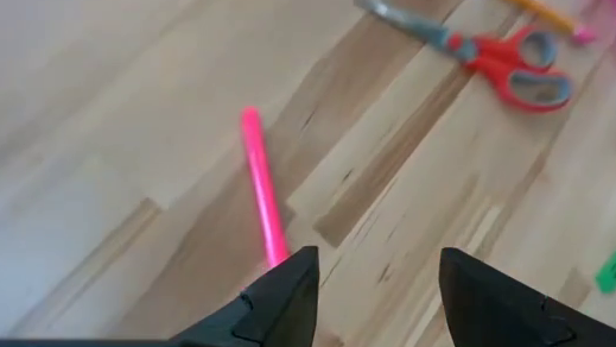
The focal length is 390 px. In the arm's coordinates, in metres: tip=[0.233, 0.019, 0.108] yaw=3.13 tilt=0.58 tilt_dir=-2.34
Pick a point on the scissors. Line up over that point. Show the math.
Scissors: at (513, 60)
Spot straight below the gripper: (279, 245)
Gap right in the picture ≈ 0.185 m
Gap up in the picture ≈ 0.143 m
Picture right, in the arm's axes = (cos(yaw), sin(yaw)) = (cos(3.13), sin(3.13)) = (-1.000, 0.012)
Picture up, in the arm's axes = (-sin(yaw), cos(yaw)) = (-0.012, -1.000)
Move = gap right × picture right + gap up × picture up = 0.185 × (-1.000, 0.012) + 0.143 × (-0.012, -1.000) = (-0.187, -0.141) m
New position = tip + move = (0.233, 0.019) + (-0.187, -0.141) = (0.046, -0.122) m
Distance to move = √((-0.187)² + (-0.141)²) = 0.234 m
Lined up already (within 0.02 m)? 0.234 ≥ 0.02, so no
